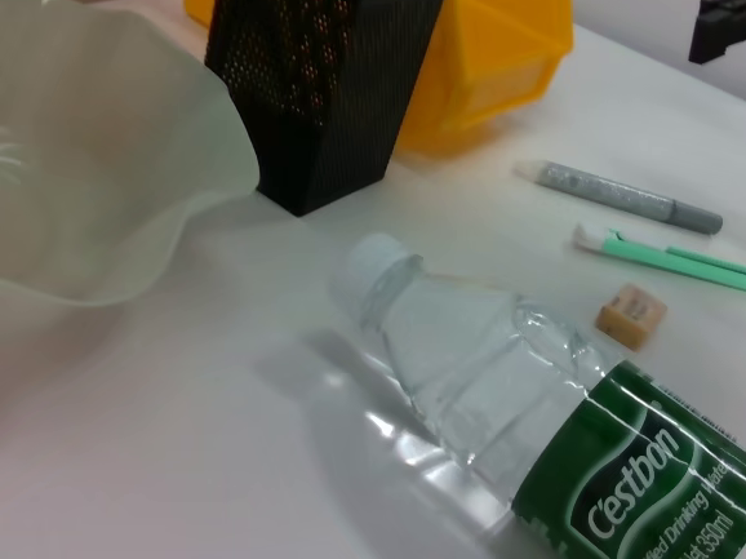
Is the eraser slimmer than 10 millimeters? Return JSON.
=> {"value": false}
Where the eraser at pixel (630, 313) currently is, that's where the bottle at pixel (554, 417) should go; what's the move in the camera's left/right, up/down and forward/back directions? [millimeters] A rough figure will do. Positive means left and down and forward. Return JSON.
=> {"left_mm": -58, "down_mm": -21, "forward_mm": 125}
